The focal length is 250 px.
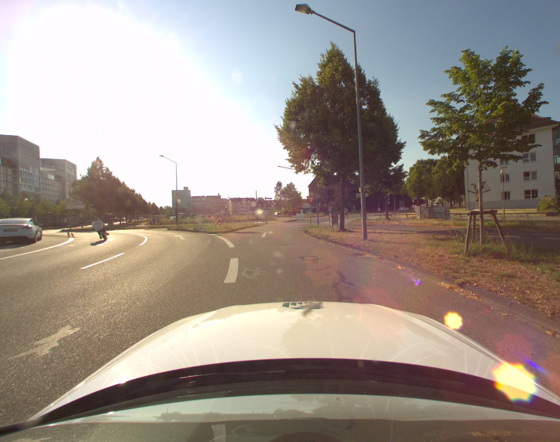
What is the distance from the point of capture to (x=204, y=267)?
7295mm

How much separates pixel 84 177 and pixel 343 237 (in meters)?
60.5

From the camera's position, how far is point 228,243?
520 inches

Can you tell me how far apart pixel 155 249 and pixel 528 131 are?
1347 centimetres

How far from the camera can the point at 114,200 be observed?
180 feet

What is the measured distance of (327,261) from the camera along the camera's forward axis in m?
7.21

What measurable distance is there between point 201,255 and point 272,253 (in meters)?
2.77

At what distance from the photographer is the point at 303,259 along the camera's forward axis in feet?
25.7

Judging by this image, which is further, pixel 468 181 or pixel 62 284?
pixel 468 181

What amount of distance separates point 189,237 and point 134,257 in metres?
8.26

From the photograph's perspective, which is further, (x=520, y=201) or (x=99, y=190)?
(x=99, y=190)

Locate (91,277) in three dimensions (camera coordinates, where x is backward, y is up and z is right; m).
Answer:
(-6.74, -1.39, -4.68)

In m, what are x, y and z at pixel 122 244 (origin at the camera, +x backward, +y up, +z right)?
(-14.76, -1.26, -8.70)

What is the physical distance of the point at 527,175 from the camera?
125 feet

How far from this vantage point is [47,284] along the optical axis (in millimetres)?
6231

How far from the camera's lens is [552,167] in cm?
3166

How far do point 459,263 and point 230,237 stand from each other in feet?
43.8

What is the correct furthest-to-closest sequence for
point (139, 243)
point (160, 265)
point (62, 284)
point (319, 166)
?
point (319, 166) > point (139, 243) > point (160, 265) > point (62, 284)

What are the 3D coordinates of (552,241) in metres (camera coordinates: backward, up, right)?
(-7.75, -0.70, 9.25)

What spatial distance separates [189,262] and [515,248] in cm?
976

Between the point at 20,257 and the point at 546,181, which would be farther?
the point at 546,181

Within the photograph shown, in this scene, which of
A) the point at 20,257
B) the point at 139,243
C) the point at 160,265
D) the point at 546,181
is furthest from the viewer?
the point at 546,181

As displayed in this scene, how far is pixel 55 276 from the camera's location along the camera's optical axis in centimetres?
714
